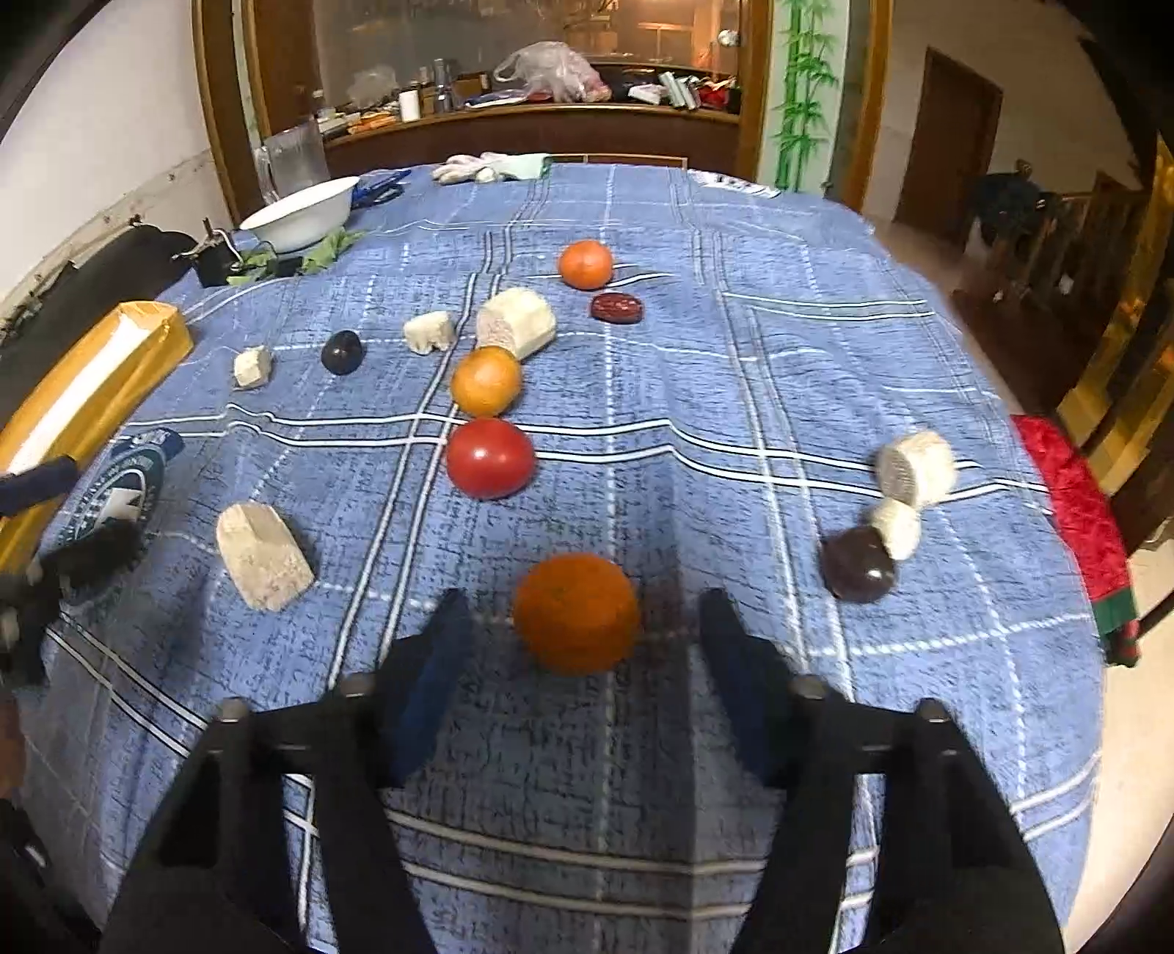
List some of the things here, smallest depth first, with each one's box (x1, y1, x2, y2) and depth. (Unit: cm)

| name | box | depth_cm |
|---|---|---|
| dark brown round fruit | [820, 526, 897, 603] | 13.0 |
| red tomato | [445, 418, 536, 500] | 15.5 |
| green leaf | [301, 227, 365, 274] | 34.0 |
| white bowl | [240, 176, 359, 254] | 34.7 |
| clear glass pitcher | [255, 119, 331, 204] | 39.1 |
| white glove | [431, 152, 506, 185] | 49.3 |

